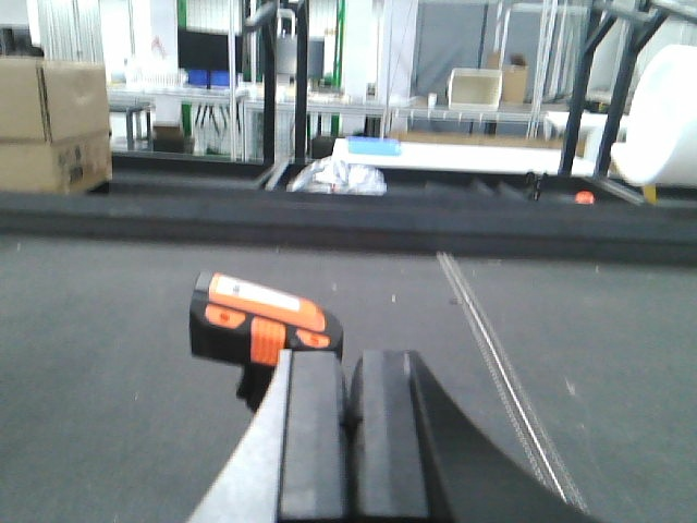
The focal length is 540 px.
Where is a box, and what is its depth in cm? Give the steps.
Position in the image: (69, 166)
Edges: (53, 144), (57, 192)
Apparent size = √((57 - 53)² + (192 - 144)²) = 48 px
True size ≈ 9.0 cm
Depth = focal length × true size / apparent size = 540 × 9.0 / 48 = 101.2 cm
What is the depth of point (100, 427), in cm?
49.0
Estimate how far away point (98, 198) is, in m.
0.96
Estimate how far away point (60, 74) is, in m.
0.98
